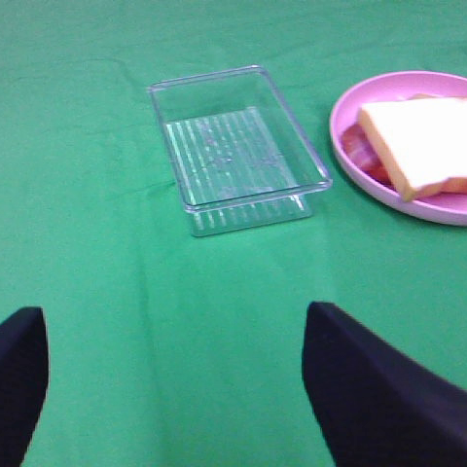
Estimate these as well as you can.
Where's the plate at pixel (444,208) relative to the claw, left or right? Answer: Right.
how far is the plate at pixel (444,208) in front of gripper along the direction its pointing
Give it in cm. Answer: Roughly 28.9 centimeters.
